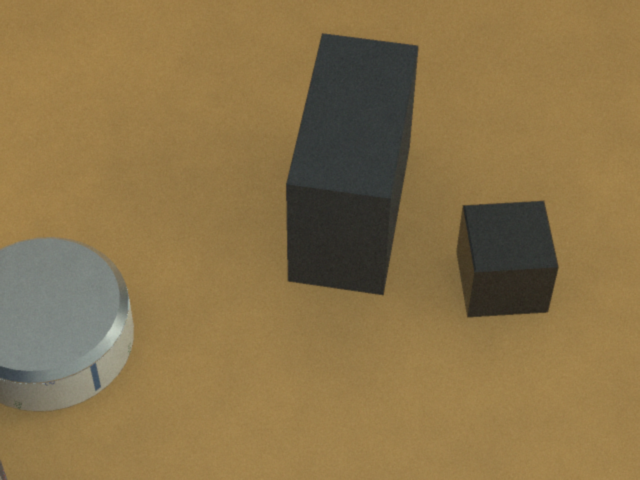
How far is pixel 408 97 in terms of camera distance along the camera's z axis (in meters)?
0.730

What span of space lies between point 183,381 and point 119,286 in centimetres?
5.6

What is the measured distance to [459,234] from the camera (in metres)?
0.758

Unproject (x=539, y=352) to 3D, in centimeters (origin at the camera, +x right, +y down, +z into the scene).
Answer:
(11.0, 5.6, 73.7)

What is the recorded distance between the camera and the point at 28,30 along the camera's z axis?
0.869 m

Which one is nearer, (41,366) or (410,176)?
(41,366)

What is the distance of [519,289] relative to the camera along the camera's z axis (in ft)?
2.401

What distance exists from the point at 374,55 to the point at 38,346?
0.221m

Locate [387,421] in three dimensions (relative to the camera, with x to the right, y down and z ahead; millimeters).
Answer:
(33, 88, 713)

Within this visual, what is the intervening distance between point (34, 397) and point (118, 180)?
150 mm

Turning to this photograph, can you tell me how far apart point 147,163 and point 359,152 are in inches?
5.96

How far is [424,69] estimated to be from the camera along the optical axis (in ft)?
2.796

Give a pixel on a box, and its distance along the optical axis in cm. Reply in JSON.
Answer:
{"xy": [350, 163], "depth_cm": 70.4}

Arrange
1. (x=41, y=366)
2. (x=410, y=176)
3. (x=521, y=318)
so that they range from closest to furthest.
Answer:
(x=41, y=366) < (x=521, y=318) < (x=410, y=176)

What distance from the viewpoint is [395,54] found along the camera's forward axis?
0.747 m

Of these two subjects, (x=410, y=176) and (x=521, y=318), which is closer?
(x=521, y=318)

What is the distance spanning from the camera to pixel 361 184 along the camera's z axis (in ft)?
2.285

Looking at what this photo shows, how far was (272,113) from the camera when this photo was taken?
0.831 metres
